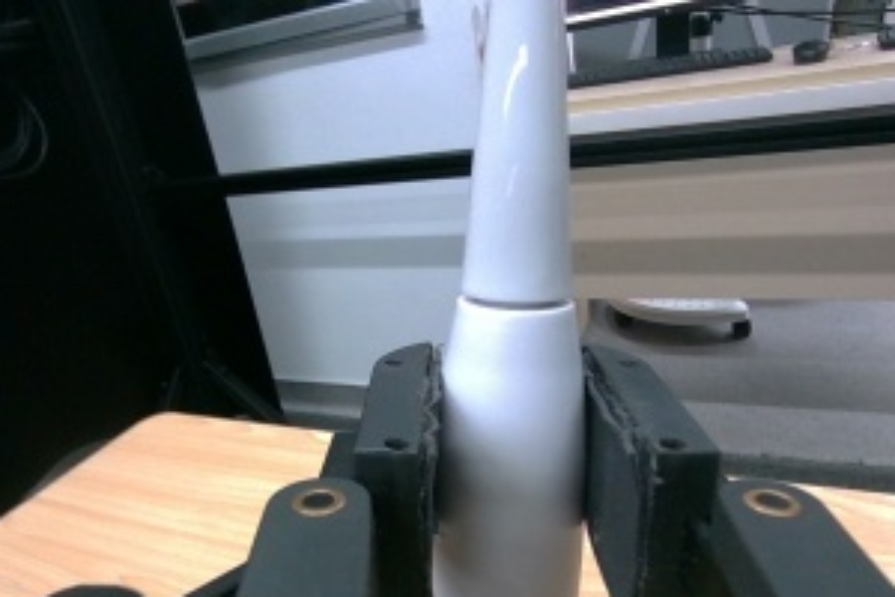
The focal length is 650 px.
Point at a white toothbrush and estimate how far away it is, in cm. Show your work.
Pixel: (511, 371)
Endpoints: (443, 355), (580, 362)
Apparent span = √((580 - 443)² + (362 - 355)²) = 137 px
Real span ≈ 2.0 cm
Distance from the camera = focal length · real span / apparent span = 650 · 2.0 / 137 = 9.5 cm
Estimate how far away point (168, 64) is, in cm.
135.6
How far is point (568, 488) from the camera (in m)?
0.094
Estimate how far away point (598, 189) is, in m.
1.237
